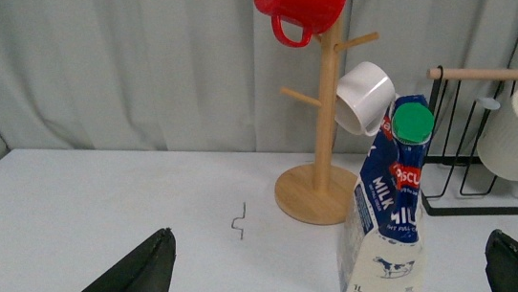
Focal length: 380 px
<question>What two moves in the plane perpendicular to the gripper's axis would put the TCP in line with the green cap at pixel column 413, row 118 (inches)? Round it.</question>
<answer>3 in right / 2 in down</answer>
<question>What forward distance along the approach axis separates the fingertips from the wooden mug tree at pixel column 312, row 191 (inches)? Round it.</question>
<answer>14 in</answer>
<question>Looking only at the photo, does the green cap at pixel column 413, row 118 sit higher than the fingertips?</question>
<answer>yes</answer>
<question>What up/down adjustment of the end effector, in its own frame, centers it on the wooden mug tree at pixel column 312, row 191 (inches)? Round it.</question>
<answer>9 in down</answer>
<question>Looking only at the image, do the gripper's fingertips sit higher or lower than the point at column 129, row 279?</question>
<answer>higher</answer>
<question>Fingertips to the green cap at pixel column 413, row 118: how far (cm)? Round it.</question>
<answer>21 cm</answer>
